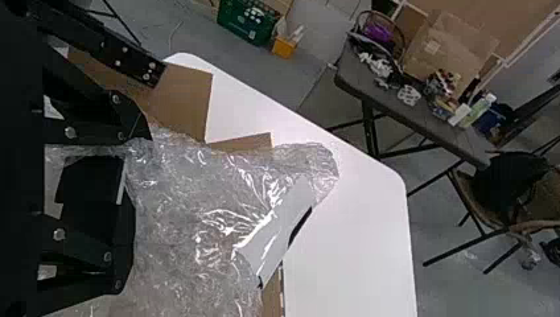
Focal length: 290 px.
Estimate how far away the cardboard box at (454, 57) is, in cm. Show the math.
Physical span: about 37.9 cm
Endpoints: (415, 35), (478, 70)
Span in the image = sqrt((478 - 415)^2 + (70 - 35)^2) = 72 px
Depth = focal length * physical span / span in the image = 290 * 37.9 / 72 = 152.7 cm
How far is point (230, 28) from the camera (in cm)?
302.3
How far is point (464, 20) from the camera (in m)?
2.758
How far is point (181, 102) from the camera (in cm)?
29.6
